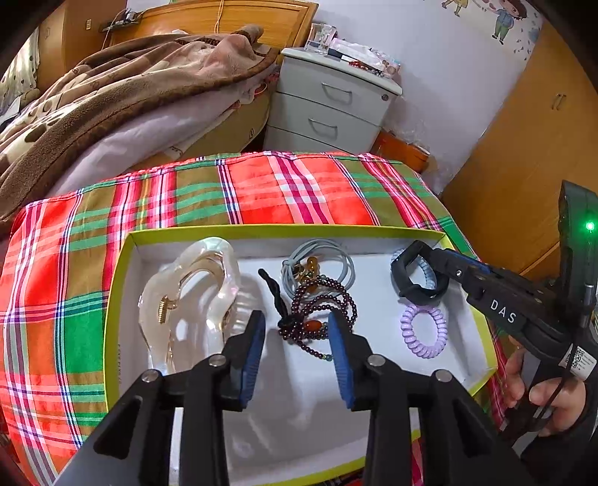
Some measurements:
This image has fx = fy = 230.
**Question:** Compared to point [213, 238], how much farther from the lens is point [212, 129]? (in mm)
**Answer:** 360

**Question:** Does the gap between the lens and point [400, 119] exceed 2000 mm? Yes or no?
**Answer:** No.

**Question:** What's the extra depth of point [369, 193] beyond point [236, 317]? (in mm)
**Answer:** 102

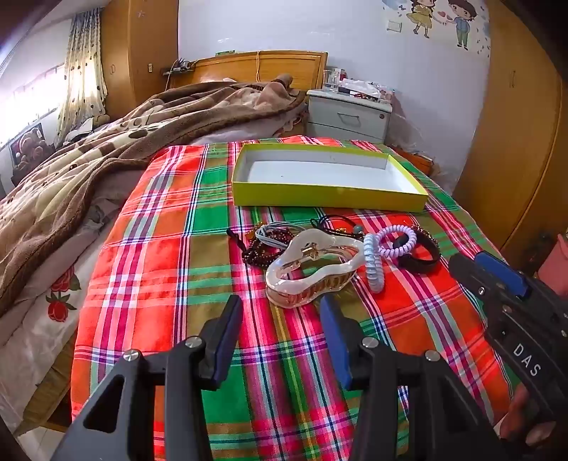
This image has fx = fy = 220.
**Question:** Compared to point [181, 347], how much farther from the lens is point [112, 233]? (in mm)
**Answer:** 154

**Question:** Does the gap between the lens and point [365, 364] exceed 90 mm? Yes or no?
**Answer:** No.

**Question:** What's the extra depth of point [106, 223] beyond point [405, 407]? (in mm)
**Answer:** 282

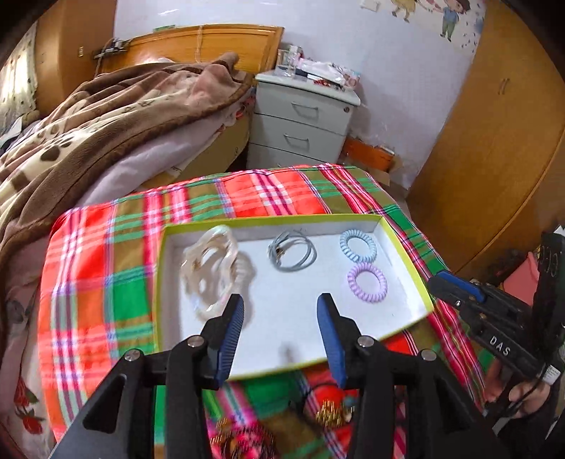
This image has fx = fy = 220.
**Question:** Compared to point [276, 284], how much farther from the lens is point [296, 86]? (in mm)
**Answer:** 464

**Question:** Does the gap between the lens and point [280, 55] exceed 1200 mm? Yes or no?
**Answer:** No.

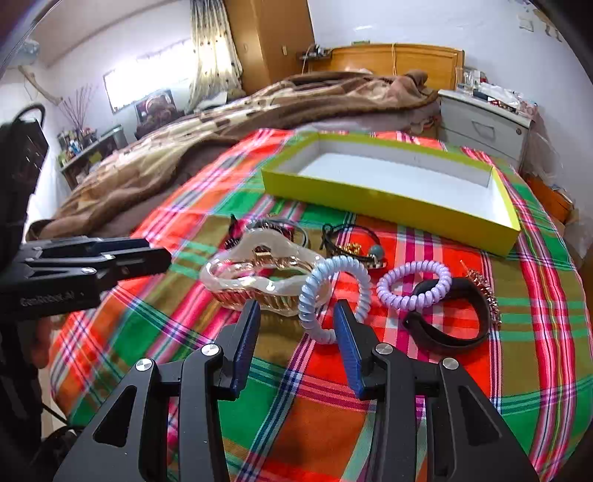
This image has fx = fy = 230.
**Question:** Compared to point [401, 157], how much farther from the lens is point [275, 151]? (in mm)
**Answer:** 90

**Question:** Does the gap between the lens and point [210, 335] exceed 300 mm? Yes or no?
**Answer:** No.

